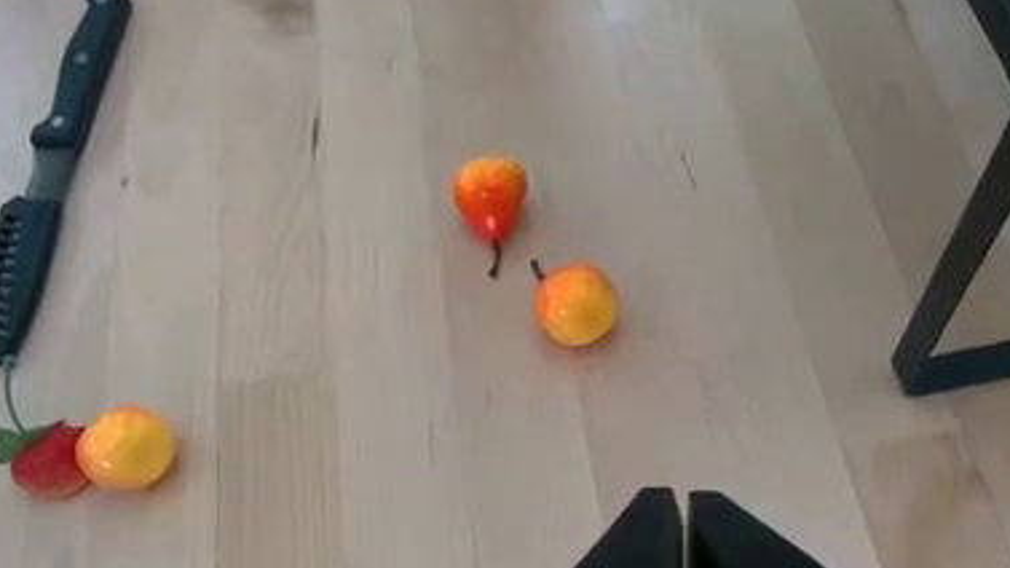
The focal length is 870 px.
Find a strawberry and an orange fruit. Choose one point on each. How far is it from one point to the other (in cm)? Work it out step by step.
Strawberry: pixel (36, 451), depth ≈ 31.7 cm
Orange fruit: pixel (124, 448), depth ≈ 30.9 cm
Offset in the image plane ≈ 3.7 cm
Depth offset = 31.7 − 30.9 = 0.8 cm
Distance = √(offset in the image plane² + depth offset²) = √(3.7² + 0.8²) = 3.8 cm
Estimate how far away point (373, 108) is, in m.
0.408
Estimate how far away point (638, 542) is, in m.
0.088
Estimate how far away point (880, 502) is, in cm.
31.8
